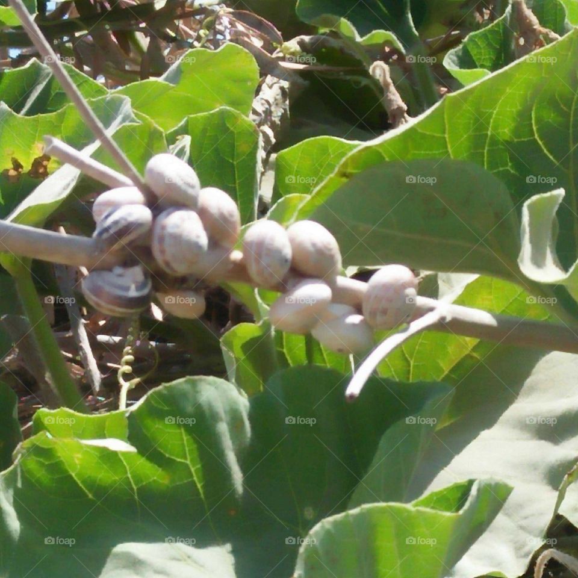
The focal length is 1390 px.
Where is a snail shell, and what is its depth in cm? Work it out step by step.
Location: (118, 291)
Opposite edges: (82, 289), (150, 291)
Apparent size = sqrt((150 - 82)**2 + (291 - 289)**2) = 68 px
Real size ~ 1.5 cm
Distance = focal length * real size / apparent size = 1390 * 1.5 / 68 = 30.7 cm
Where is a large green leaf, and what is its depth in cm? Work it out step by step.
Location: (425, 218)
Opposite edges: (319, 208), (518, 227)
Apparent size = sqrt((518 - 319)**2 + (227 - 208)**2) = 200 px
Real size ~ 5.5 cm
Distance = focal length * real size / apparent size = 1390 * 5.5 / 200 = 38.2 cm
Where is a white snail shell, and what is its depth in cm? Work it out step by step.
Location: (178, 241)
Opposite edges: (178, 275), (179, 208)
Apparent size = sqrt((179 - 178)**2 + (275 - 208)**2) = 67 px
Real size ~ 1.5 cm
Distance = focal length * real size / apparent size = 1390 * 1.5 / 67 = 31.1 cm
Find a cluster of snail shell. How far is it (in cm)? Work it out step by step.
Location: (265, 259)
Opposite edges: (94, 216), (412, 312)
Apparent size = sqrt((412 - 94)**2 + (312 - 216)**2) = 332 px
Real size ~ 7.6 cm
Distance = focal length * real size / apparent size = 1390 * 7.6 / 332 = 31.8 cm
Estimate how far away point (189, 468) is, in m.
0.401
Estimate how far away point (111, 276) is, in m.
0.306
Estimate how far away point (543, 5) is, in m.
0.532
